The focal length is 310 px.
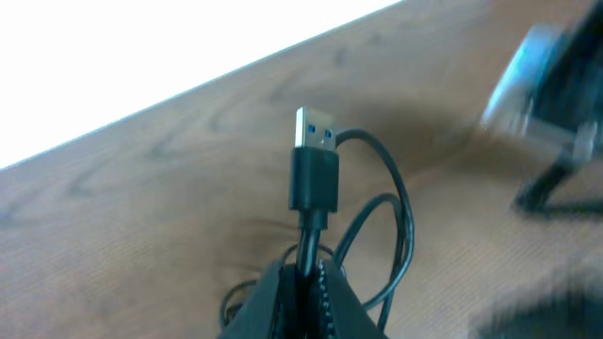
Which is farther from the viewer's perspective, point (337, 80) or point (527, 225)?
point (337, 80)

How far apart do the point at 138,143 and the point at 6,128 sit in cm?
16.2

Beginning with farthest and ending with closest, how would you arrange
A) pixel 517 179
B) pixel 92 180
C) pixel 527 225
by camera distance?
pixel 92 180 > pixel 517 179 > pixel 527 225

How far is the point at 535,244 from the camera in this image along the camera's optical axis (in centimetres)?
34.6

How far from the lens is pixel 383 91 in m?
0.49

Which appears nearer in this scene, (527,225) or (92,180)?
(527,225)

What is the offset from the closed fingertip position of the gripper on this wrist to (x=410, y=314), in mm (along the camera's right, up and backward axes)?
(110, -115, -217)

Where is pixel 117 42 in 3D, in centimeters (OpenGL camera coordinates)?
(-25.2, 17.2, -40.9)

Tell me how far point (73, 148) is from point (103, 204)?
0.420ft

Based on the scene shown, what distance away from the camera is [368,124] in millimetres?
454

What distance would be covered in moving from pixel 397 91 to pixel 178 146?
0.35m

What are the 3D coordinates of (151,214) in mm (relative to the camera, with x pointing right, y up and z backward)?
(-195, -56, -389)

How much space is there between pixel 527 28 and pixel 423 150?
1.234 ft

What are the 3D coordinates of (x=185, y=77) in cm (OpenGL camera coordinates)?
(-19.5, 15.1, -49.9)

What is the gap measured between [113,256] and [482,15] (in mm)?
746

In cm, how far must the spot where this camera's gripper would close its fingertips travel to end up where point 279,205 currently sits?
29.4

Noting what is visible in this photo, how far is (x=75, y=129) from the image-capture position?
0.46 metres

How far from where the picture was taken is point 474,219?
366mm

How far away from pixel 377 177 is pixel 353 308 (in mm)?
350

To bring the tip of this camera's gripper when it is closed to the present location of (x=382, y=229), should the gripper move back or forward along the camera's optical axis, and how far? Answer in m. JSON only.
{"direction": "forward", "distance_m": 0.269}

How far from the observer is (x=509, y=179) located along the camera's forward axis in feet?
1.29

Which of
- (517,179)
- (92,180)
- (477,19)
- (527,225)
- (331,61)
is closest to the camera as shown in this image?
(527,225)

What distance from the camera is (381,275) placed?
1.101 ft

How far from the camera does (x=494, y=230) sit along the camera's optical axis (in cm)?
35.7

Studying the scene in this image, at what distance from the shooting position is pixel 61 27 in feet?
1.20

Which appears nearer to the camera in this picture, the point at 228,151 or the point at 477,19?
the point at 228,151

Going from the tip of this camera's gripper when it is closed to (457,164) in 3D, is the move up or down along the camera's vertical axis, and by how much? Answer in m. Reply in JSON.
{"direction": "up", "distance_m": 0.041}
